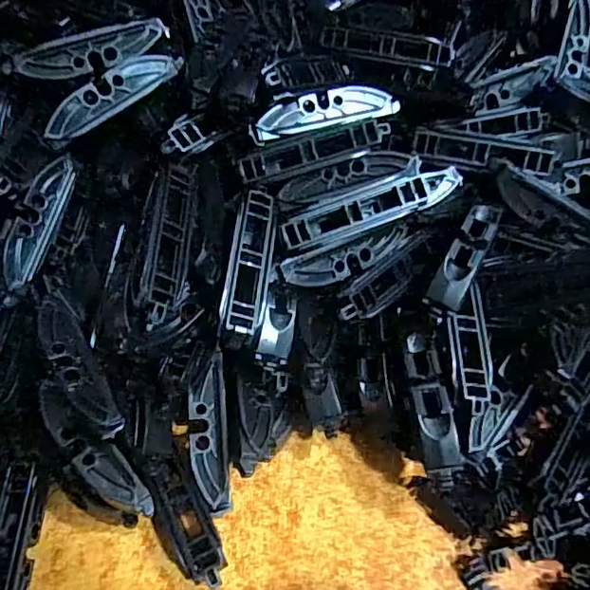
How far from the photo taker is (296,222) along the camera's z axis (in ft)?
0.85

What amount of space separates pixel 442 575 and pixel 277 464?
90 mm

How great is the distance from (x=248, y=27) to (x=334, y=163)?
93 millimetres

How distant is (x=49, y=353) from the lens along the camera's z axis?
9.88 inches

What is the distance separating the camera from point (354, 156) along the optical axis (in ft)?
0.93

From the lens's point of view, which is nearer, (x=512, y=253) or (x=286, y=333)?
(x=286, y=333)

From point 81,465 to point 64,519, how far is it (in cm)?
4.1

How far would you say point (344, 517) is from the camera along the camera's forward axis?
0.837ft

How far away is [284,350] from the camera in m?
0.26

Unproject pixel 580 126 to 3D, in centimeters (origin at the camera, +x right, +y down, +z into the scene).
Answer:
(16.3, -9.6, 30.9)

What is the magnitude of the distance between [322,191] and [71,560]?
0.22 meters

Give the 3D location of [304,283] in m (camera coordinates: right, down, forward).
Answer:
(0.004, -0.006, 0.256)

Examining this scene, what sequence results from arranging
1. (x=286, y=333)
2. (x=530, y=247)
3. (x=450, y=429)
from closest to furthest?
(x=450, y=429) → (x=286, y=333) → (x=530, y=247)

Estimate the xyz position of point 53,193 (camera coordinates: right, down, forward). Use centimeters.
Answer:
(-12.2, -5.1, 27.3)

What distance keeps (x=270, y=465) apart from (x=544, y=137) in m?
0.24

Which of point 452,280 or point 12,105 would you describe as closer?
point 452,280

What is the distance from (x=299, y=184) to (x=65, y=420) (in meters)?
0.16

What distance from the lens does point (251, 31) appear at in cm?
29.8

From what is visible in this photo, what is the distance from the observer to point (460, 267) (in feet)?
0.82

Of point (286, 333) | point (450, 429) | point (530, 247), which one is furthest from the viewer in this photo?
point (530, 247)

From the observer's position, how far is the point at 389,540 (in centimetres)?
24.8

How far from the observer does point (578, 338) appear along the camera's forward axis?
25.5 cm

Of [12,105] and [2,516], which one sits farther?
[12,105]
